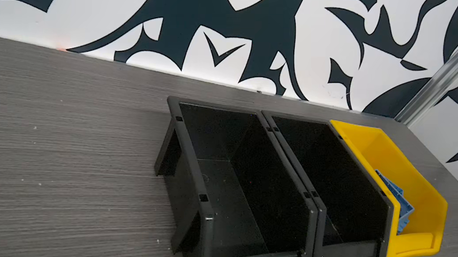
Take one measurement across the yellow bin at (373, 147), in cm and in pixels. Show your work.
Real span ~ 18.5 cm
Edge pixels: (375, 127), (424, 255)
Apparent span = sqrt((424 - 375)**2 + (255 - 127)**2) = 137 px
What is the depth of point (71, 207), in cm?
27.5
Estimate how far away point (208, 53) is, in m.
0.56
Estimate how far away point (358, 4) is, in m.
0.59
